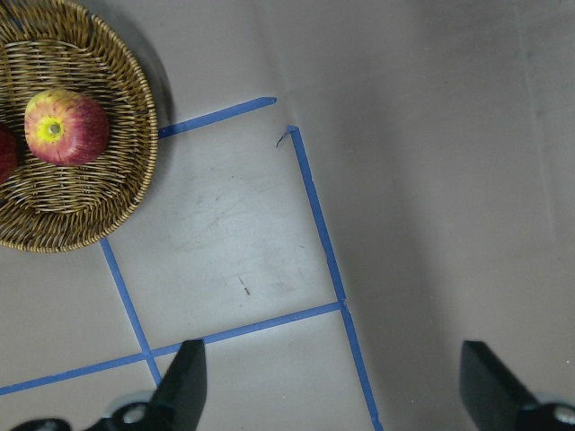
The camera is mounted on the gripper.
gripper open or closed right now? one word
Open

Between the point at <79, 52> and the basket at <90, 206>, what's the distance? [cm] Reply in plain English.
I get 15.0 centimetres.

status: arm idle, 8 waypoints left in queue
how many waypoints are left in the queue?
There are 8 waypoints left in the queue.

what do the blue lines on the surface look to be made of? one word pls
Tape

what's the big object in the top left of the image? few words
a round wicker basket

